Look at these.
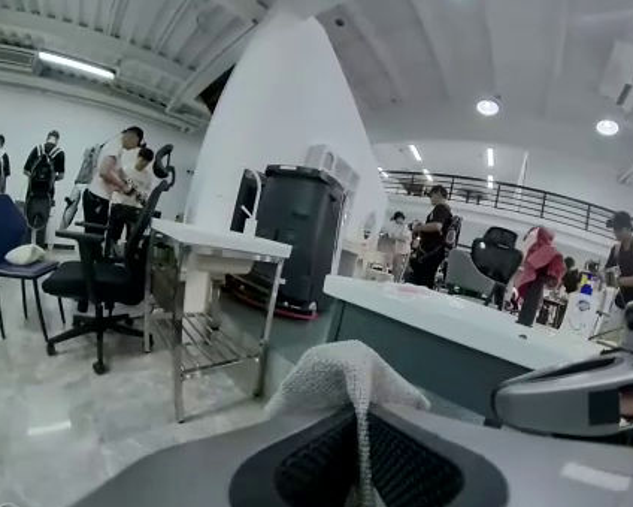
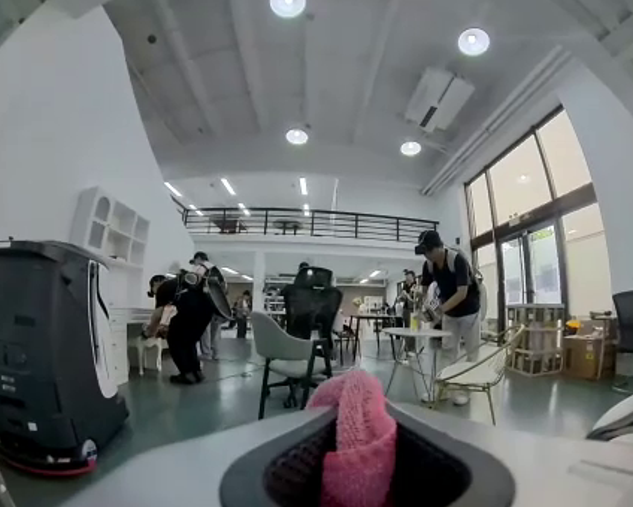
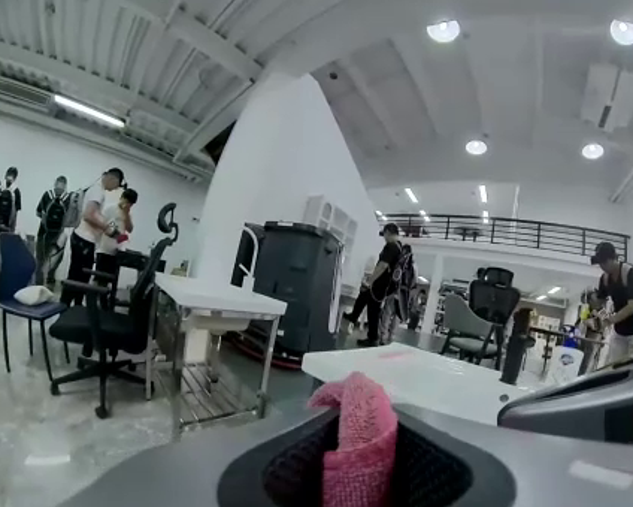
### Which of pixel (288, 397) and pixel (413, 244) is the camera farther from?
Pixel (413, 244).

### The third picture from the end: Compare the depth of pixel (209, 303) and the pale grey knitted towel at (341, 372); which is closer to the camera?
The pale grey knitted towel at (341, 372).

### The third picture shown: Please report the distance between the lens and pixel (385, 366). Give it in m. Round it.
0.4 m.

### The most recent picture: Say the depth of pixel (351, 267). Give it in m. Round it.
3.9 m.

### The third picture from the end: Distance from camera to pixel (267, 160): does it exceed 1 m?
Yes.

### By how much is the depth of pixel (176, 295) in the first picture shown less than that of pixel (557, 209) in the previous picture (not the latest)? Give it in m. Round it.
1.8 m.

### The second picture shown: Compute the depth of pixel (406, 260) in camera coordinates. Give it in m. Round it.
6.0 m.

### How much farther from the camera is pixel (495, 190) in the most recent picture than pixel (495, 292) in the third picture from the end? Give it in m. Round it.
4.2 m.

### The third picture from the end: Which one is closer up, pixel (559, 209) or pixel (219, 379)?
Pixel (219, 379).

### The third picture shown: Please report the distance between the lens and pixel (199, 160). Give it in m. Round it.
3.8 m.

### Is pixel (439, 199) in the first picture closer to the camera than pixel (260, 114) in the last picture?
No.

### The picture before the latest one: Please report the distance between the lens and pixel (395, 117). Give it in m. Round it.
5.3 m.

